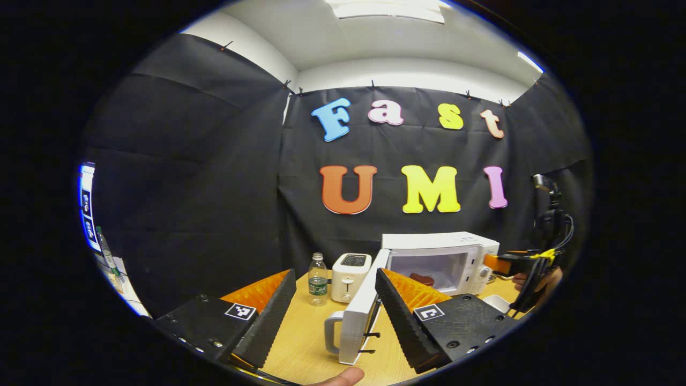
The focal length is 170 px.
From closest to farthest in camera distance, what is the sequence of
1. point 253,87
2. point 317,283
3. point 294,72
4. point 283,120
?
point 317,283
point 253,87
point 283,120
point 294,72

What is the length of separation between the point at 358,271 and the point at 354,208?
444 millimetres

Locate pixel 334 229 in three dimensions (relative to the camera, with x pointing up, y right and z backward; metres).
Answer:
(-0.197, -0.026, -0.859)

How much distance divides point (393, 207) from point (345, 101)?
0.803m

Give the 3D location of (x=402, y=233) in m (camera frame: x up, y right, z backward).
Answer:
(-0.219, 0.314, -0.804)

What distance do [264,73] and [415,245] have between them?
1.284m

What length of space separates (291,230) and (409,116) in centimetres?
101.6

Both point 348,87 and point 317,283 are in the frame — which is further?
point 348,87

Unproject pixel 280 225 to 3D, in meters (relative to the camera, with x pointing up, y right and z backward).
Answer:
(-0.189, -0.320, -0.874)

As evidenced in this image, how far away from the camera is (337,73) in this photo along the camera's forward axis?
3.639 feet

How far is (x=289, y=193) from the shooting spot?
86.6cm

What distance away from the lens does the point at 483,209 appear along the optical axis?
0.711m

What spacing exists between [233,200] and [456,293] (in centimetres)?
93.9

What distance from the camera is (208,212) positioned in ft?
1.781

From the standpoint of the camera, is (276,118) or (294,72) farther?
(294,72)

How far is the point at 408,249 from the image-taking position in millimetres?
409

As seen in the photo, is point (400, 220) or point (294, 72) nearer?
point (400, 220)

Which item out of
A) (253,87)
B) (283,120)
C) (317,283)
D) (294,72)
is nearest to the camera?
(317,283)

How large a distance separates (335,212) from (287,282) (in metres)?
0.760

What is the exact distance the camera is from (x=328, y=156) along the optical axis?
3.031 feet

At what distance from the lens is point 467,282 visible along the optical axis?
0.344 meters

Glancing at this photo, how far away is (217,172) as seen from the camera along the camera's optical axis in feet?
1.933

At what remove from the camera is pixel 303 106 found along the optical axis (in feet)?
3.245
